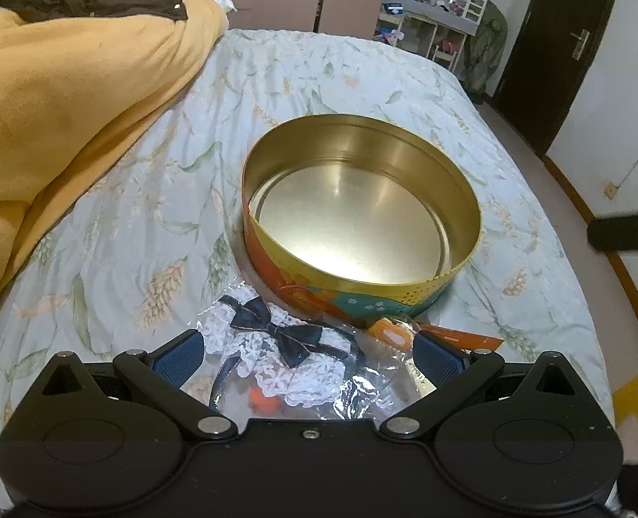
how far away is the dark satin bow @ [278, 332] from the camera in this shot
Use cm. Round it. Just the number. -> 28
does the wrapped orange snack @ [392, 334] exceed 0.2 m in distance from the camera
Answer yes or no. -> yes
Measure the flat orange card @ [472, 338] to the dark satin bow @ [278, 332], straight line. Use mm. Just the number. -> 178
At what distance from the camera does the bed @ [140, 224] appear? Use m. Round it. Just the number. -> 0.36
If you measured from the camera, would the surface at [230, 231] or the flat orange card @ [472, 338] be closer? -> flat orange card @ [472, 338]
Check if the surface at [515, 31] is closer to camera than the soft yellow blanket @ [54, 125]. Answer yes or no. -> no
